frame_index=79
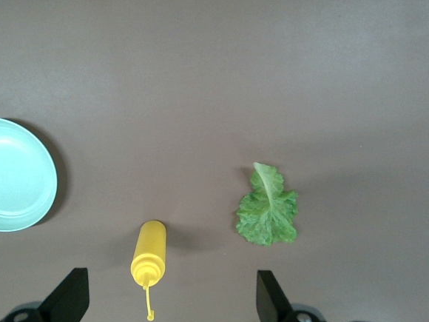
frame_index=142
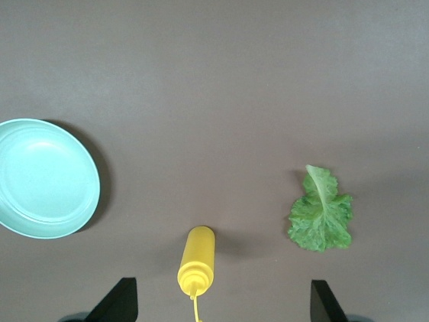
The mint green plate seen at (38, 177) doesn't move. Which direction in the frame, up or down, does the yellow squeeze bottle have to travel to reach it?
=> Up.
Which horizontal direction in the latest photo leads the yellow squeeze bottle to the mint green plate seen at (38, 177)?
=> Left.
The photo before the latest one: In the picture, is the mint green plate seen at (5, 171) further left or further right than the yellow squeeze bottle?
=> Left.
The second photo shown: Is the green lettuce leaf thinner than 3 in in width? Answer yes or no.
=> No.
